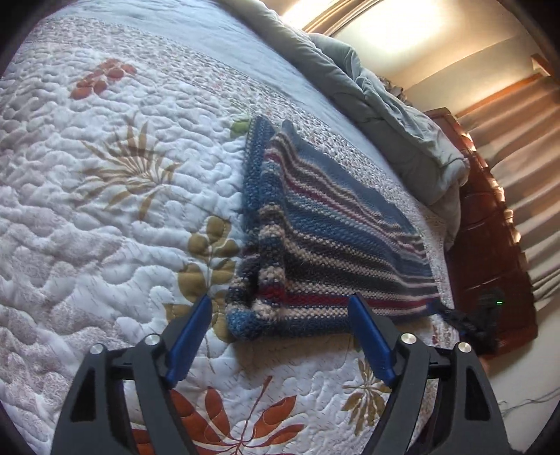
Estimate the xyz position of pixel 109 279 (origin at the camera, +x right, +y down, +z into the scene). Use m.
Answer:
(-0.099, 0.024, 0.095)

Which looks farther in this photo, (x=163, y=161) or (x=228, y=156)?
(x=228, y=156)

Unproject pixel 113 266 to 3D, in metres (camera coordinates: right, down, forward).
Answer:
(-0.099, 0.017, 0.099)

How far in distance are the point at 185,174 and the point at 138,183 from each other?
0.042m

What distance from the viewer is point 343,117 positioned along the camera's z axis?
0.633m

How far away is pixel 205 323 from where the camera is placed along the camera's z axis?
3.81 inches

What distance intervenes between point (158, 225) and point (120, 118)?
115 mm

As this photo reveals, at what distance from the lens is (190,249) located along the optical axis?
0.141m

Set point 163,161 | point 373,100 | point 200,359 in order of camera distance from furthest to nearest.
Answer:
point 373,100, point 163,161, point 200,359

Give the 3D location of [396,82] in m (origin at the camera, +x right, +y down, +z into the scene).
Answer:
(1.123, -1.508, 1.435)

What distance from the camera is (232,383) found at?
120 millimetres

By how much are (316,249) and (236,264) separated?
68mm

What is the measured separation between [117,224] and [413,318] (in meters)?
0.403

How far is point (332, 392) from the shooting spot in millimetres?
167

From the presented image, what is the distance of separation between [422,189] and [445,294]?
46.4 centimetres

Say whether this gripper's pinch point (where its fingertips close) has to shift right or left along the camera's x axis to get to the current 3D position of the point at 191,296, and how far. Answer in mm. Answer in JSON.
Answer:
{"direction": "left", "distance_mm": 57}

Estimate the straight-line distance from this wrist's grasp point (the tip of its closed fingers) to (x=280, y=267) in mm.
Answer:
18

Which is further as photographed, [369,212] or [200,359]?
[369,212]

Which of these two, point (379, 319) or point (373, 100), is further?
point (373, 100)

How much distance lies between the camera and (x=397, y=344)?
6.8 cm

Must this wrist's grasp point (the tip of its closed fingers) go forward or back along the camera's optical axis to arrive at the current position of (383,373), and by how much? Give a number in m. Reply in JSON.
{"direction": "back", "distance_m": 0.068}

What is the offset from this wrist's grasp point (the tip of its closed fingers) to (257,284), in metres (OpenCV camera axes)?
(-0.015, -0.004, 0.012)

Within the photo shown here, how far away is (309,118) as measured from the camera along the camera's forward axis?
42.6 centimetres

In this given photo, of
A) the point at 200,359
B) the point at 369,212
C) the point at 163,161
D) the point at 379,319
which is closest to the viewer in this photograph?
the point at 379,319

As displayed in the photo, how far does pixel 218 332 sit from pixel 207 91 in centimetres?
29.1

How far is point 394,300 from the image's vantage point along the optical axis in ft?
0.814

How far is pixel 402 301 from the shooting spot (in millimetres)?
266
